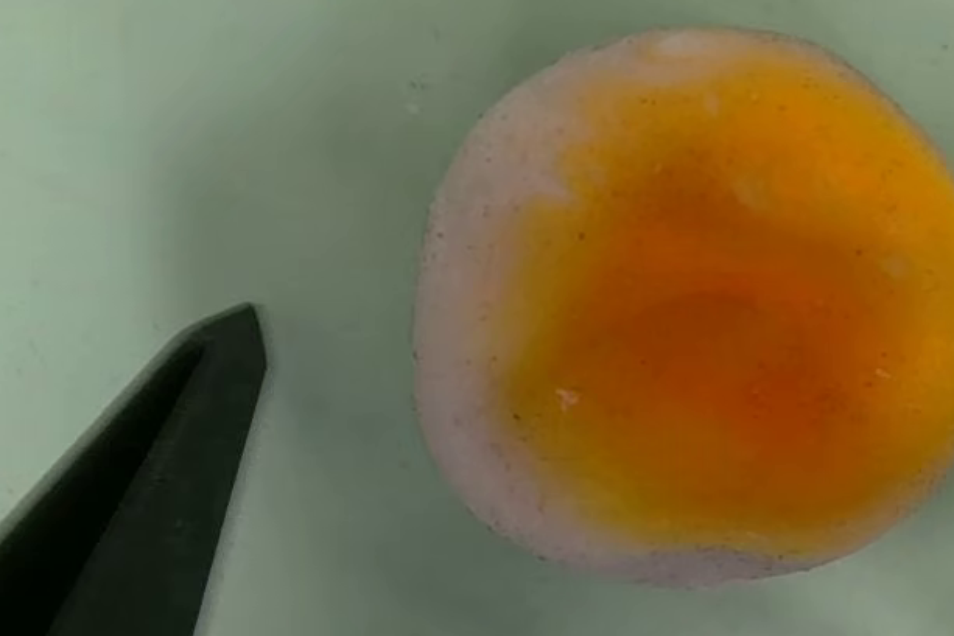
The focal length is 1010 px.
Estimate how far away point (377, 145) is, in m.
0.135
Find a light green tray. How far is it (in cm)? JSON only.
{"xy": [25, 87], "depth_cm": 13.6}
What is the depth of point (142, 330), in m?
0.144
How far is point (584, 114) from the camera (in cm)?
10.3
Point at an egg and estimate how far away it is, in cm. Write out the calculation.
Pixel: (710, 285)
Opposite edges: (705, 30), (705, 583)
Apparent span = 583 − 30 = 553 px
True span ≈ 6.1 cm
Depth = focal length × true span / apparent span = 1010 × 6.1 / 553 = 11.1 cm
